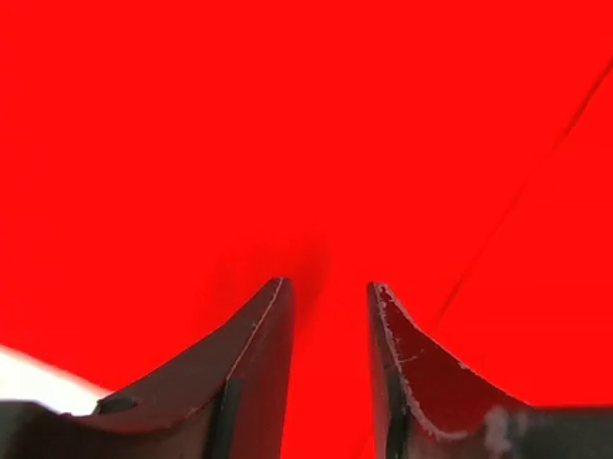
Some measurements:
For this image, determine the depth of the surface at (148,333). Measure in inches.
Close to 7.8 in.
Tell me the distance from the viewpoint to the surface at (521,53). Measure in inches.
Maybe 6.6 in.
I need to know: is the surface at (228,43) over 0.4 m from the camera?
no
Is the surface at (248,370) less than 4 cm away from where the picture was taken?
no
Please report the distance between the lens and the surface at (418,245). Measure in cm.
It's about 18.6 cm away.
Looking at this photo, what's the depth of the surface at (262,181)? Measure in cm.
The depth is 18.3 cm.
